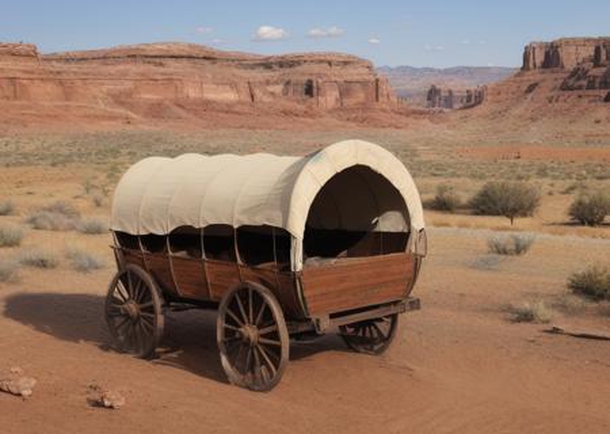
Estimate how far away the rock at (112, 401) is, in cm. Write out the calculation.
Edges: (99, 397), (125, 402)
Physical size ≈ 22.3 cm
Size in pixels = √((125 - 99)² + (402 - 397)²) = 26 px
Focal length ≈ 810 px
Depth = focal length × physical size / size in pixels = 810 × 22.3 / 26 = 694.7 cm
